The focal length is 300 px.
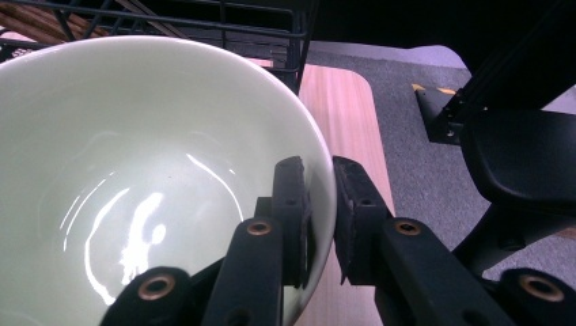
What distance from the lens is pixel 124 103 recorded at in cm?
12.8

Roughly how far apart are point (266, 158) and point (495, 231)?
29.1 centimetres

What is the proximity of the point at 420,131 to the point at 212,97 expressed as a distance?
1.19m

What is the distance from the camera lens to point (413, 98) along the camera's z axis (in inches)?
50.68

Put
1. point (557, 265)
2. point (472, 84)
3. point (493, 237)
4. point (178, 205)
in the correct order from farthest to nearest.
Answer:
point (472, 84) → point (557, 265) → point (493, 237) → point (178, 205)

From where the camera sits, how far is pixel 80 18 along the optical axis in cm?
17.5

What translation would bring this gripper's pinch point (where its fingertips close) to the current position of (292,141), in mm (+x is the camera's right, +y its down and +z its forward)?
(-9, -15, 4)

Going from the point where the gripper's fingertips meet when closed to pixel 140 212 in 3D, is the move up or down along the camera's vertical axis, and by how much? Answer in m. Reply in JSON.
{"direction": "down", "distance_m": 0.020}

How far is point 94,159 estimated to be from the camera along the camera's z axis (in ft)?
0.45

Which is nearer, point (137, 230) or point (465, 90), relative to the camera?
point (137, 230)

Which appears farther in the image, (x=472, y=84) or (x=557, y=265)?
(x=472, y=84)

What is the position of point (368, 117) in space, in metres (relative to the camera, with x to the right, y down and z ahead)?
(0.075, -0.041, 0.271)

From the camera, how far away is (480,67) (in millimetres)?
1066

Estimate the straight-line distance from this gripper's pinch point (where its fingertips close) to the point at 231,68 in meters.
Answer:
0.06

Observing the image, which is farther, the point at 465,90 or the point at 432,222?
the point at 465,90

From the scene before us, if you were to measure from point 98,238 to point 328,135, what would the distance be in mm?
178

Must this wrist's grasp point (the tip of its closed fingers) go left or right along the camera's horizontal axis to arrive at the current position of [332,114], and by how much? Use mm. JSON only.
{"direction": "right", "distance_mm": 30}

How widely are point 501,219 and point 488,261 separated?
9.4 centimetres

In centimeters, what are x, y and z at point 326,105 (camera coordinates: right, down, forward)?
(3.6, -5.2, 27.0)

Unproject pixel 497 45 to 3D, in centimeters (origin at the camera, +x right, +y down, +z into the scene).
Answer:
(72.7, -40.3, 100.5)

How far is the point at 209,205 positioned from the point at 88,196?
58 millimetres

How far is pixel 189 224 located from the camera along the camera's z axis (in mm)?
161

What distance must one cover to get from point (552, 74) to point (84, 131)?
1.20 m

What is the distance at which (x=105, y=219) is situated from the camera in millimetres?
143

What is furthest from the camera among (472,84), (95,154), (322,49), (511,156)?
(322,49)

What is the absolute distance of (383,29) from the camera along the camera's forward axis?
1229mm

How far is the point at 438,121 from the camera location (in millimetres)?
1193
